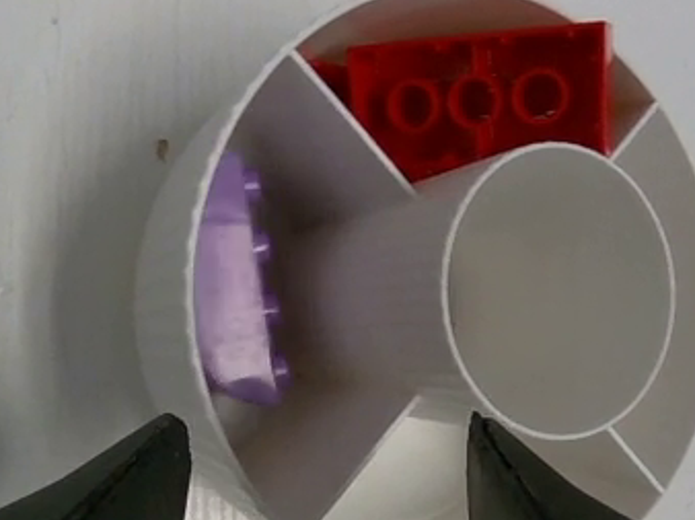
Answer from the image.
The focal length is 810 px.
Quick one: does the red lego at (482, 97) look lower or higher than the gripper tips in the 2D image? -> Higher.
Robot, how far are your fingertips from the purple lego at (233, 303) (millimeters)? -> 55 mm.
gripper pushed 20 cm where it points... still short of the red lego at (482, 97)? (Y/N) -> N.
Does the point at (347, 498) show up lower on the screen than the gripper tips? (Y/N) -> Y.
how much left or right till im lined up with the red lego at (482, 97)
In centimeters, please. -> Right: 4 cm.
